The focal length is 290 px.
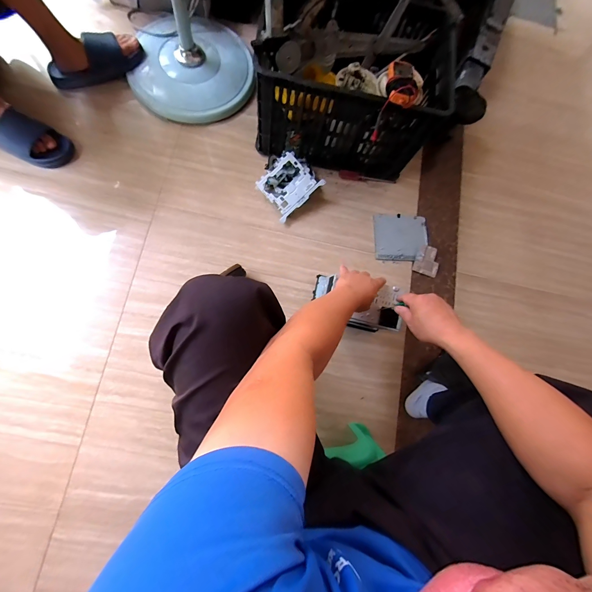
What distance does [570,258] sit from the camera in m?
1.080

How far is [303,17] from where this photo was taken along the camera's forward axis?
0.623 metres

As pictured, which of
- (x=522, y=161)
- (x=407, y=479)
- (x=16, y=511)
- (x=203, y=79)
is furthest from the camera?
(x=522, y=161)

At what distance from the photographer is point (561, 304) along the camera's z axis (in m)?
1.022

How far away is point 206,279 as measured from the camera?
0.342 meters

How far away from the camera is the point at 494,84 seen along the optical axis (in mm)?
1168

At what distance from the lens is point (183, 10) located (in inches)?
30.19

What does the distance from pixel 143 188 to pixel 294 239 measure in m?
0.474

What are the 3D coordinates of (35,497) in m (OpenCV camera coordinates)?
(-0.613, 0.475, 0.674)

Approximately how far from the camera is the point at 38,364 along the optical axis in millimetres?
727

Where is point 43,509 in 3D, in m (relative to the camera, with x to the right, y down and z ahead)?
(-0.593, 0.501, 0.671)

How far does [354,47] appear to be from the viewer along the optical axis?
0.736 meters

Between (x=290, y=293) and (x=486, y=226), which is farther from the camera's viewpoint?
(x=486, y=226)

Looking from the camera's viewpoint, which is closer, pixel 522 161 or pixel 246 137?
pixel 246 137

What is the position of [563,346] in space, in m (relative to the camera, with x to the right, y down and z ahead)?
(0.941, 0.176, 1.003)

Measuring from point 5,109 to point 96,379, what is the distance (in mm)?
768

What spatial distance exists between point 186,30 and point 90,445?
3.758 ft

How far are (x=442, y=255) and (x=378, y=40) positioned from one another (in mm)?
627

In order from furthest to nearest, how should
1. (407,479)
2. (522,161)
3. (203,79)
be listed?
(522,161) → (203,79) → (407,479)

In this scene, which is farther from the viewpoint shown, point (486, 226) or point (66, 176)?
point (486, 226)

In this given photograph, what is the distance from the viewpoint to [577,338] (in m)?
1.018

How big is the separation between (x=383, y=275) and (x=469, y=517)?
0.625 meters

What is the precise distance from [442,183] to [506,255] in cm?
34.2
